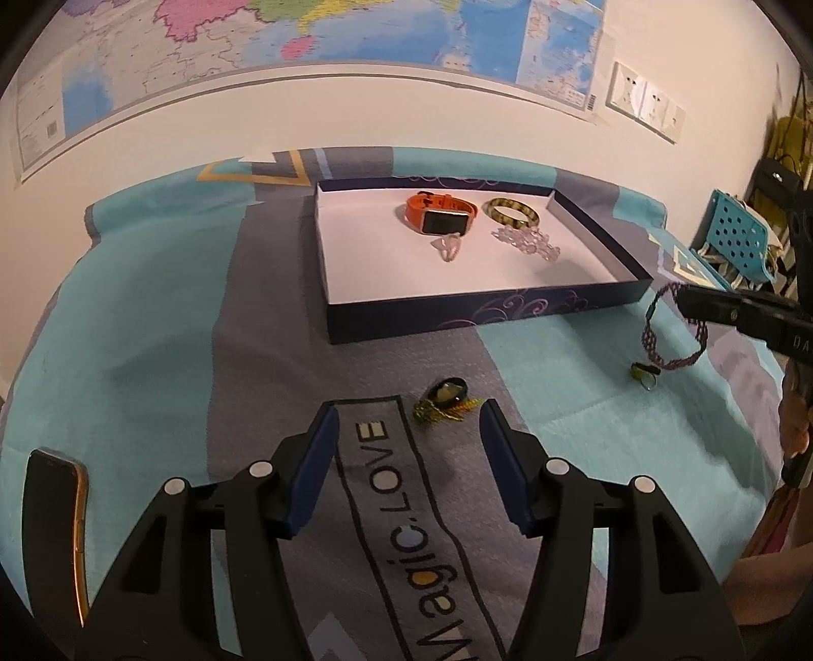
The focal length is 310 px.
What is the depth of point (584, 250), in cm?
30.6
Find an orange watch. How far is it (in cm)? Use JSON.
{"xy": [433, 214], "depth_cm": 25.7}
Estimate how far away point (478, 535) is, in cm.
11.5
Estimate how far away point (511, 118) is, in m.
0.342
